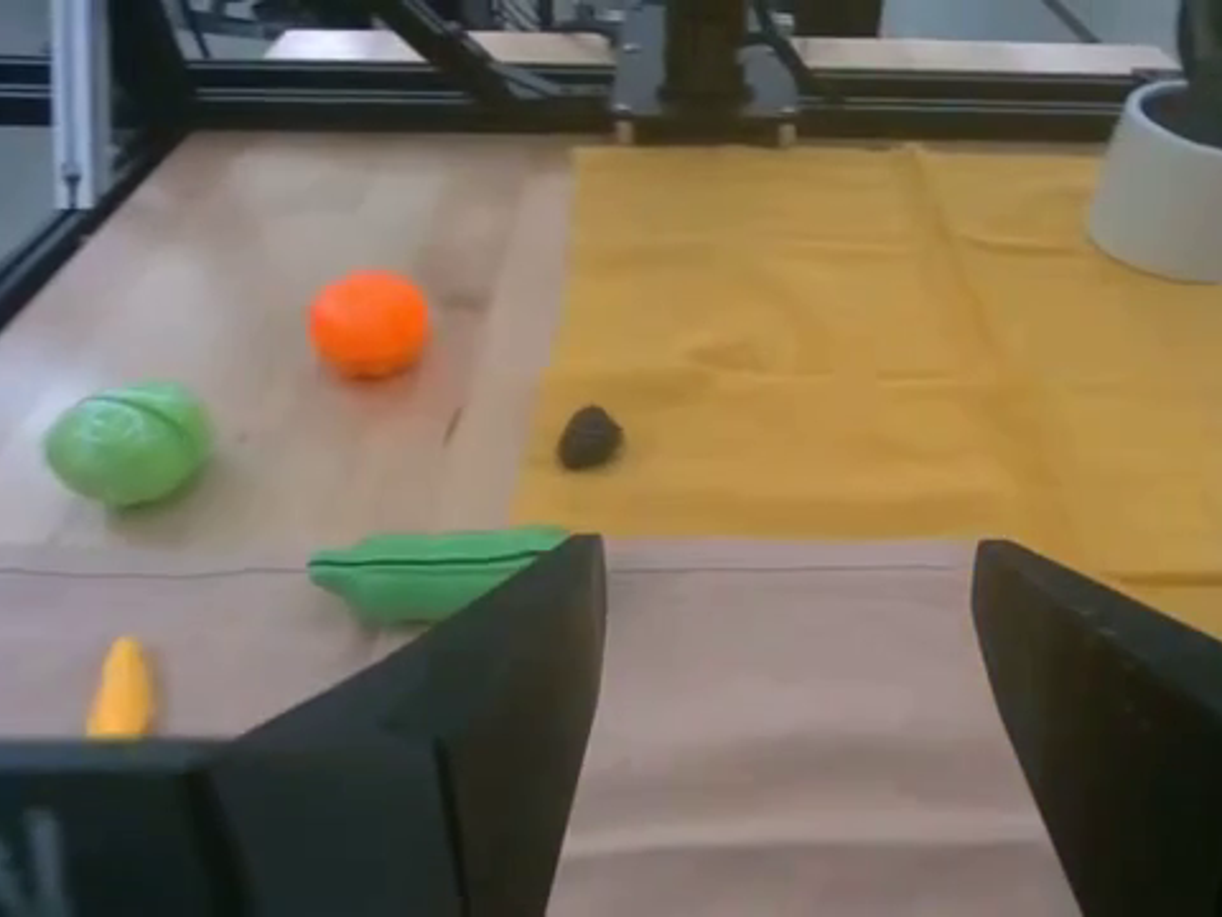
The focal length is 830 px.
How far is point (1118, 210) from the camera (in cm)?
46.1
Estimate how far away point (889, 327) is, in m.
0.419
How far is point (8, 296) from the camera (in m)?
0.413
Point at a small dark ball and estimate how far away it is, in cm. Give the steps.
Pixel: (591, 441)
Opposite edges: (564, 465), (611, 418)
Size in pixels = sqrt((611 - 564)^2 + (465 - 418)^2) = 66 px
Real size: about 2.7 cm
Depth = focal length * real size / size in pixels = 830 * 2.7 / 66 = 34.0 cm
